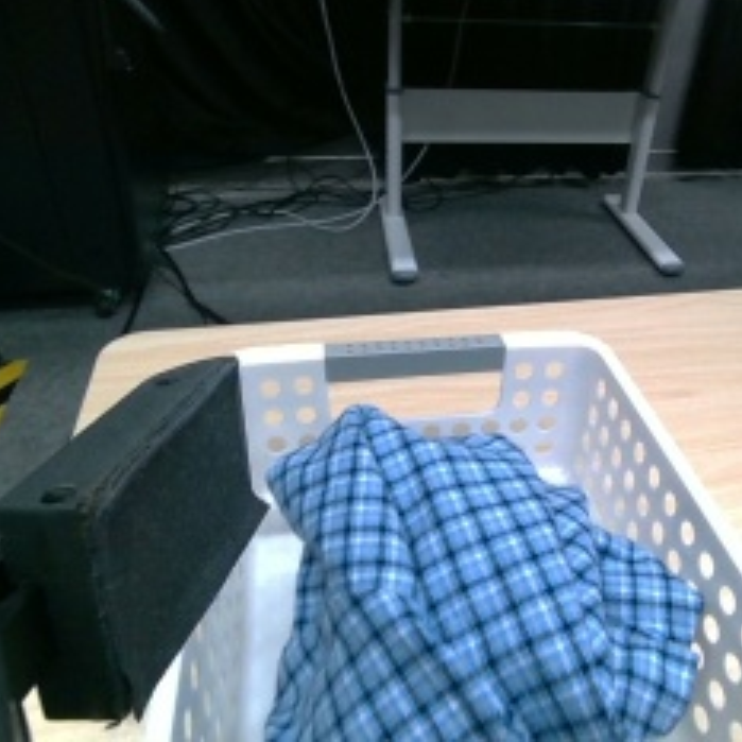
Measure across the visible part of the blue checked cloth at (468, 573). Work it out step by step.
Physical span ≈ 13.1 cm
Edge pixels: (299, 571), (675, 576)
Span in the image = √((675 - 299)² + (576 - 571)²) = 376 px
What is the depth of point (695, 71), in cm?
241.1
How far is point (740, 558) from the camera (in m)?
0.216
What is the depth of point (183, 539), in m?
0.077
